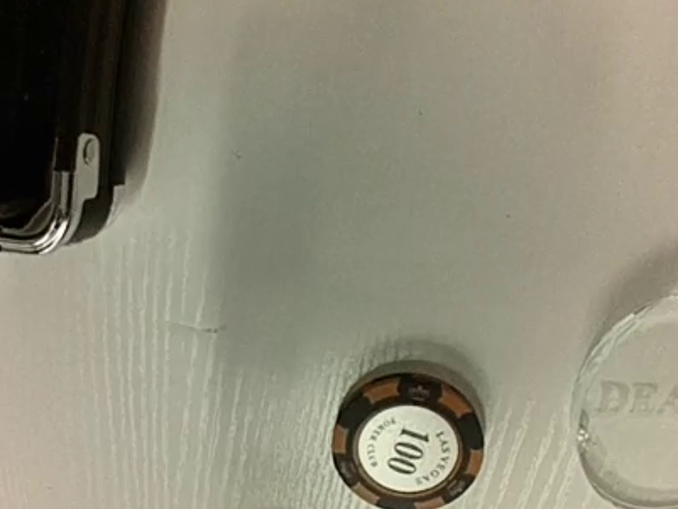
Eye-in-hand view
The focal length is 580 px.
1. Is it the case that pixel [46, 477] lies farther from the camera than pixel [376, 335]?
Yes.
2. Say the depth of pixel [552, 70]. Round it. Say it as you would aloud.
Thirteen centimetres.
3. Give me the range from the camera to pixel [215, 415]. Round it. Say it as you would aloud.
Sixteen centimetres.
